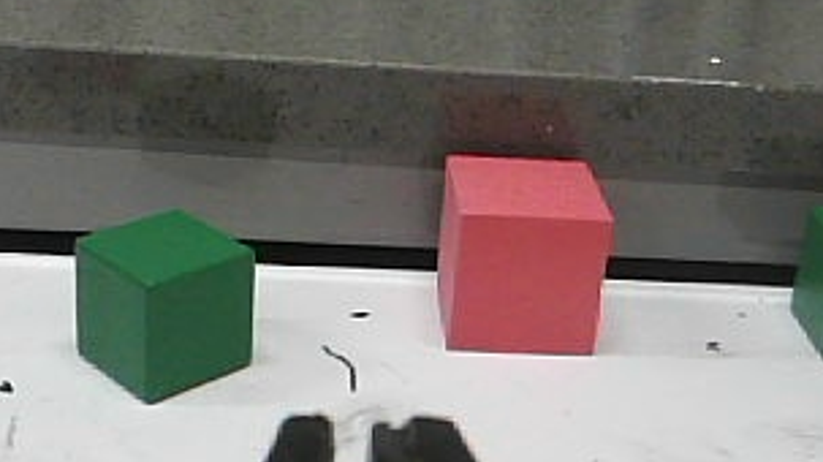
Prompt: To get the green cube @ x=167, y=283 more centred, should the arm rotate the camera a bit right?
Response: no

Prompt: To tow the green cube @ x=167, y=283 further from the centre of the photo, which side of it should the rope be tied to, left or right?
Response: left

